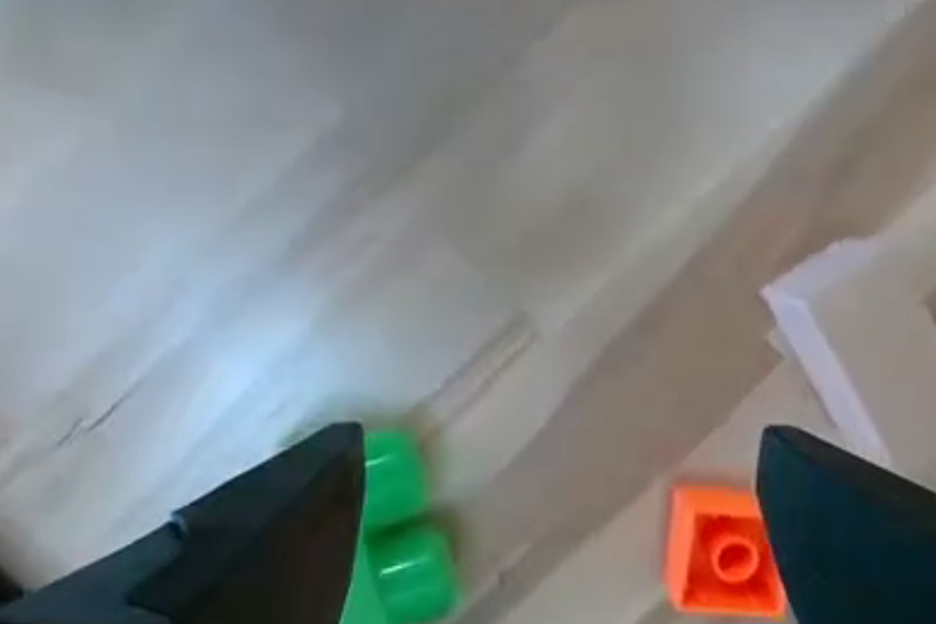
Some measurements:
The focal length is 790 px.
Does a push to the right in the image carry the green block near (378, 552) toward or away from the red block near (721, 552)?
Answer:
toward
If I drag the green block near (378, 552) straight away from the red block near (721, 552), which way does it move in the image, right or left?
Answer:
left
If the image were mistakenly rotated a full 360 degrees, which side of centre would the tan block near (850, 347) land on, right or left?
Answer:
right
If this picture were projected onto a screen, which side would the tan block near (850, 347) be on for the audience in front: right or left?
Answer:
right
